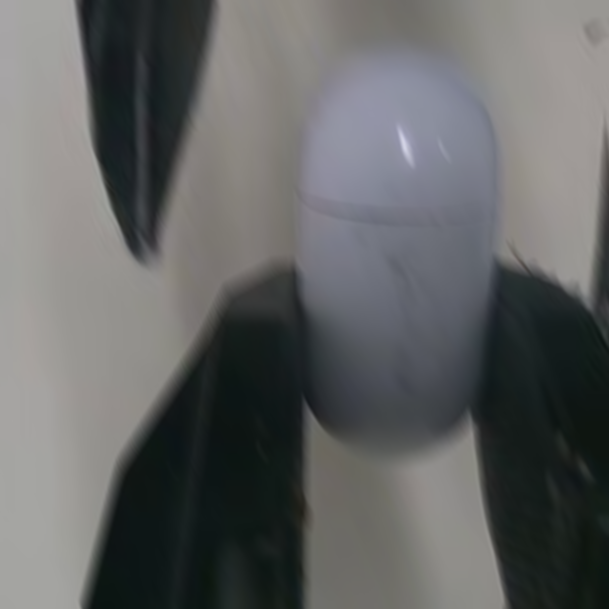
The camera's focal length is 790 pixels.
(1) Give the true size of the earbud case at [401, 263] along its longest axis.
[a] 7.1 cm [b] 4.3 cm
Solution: b
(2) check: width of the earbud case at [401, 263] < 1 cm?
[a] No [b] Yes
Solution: a
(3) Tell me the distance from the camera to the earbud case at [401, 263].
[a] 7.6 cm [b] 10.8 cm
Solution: a
